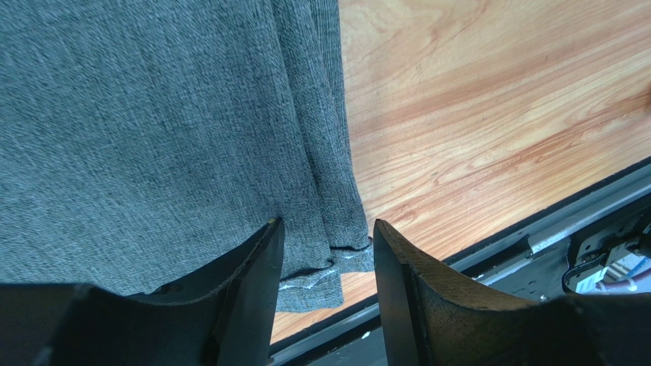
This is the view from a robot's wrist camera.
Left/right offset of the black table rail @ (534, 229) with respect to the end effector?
right by 17.2 cm

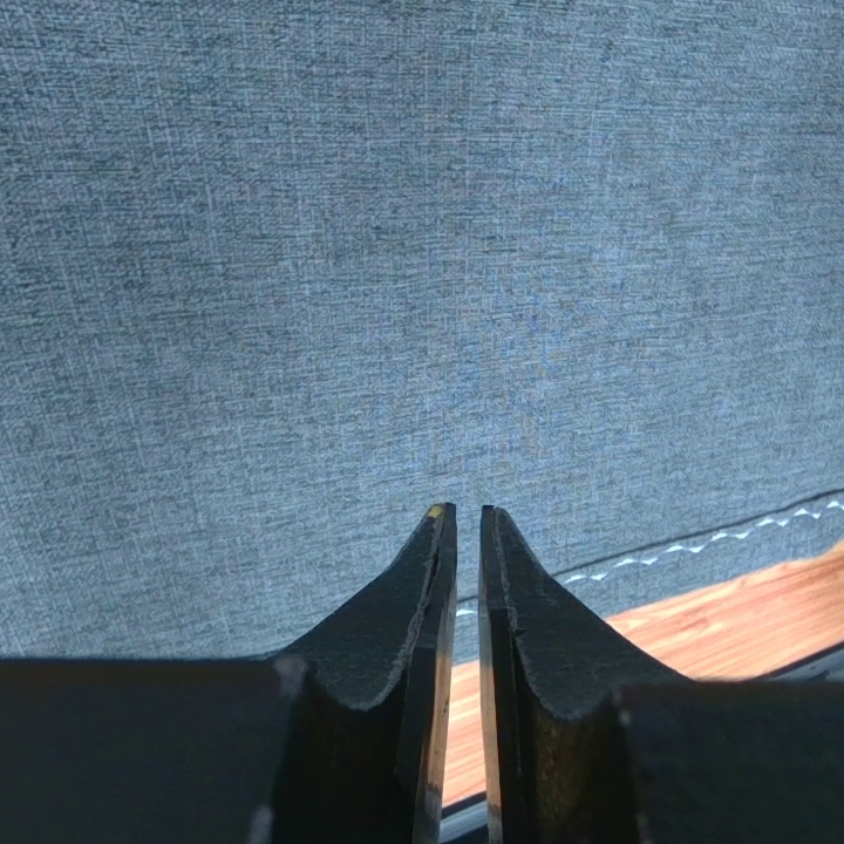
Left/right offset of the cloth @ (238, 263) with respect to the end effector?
left by 5.5 cm

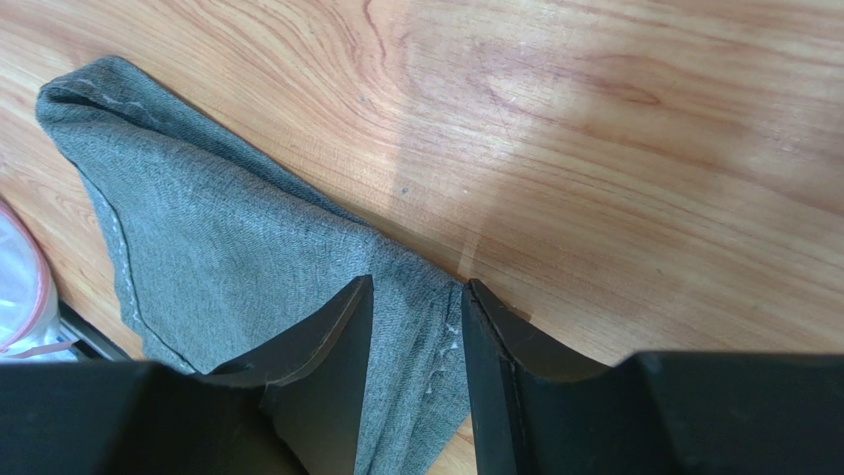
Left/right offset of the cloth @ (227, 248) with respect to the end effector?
left by 9.7 cm

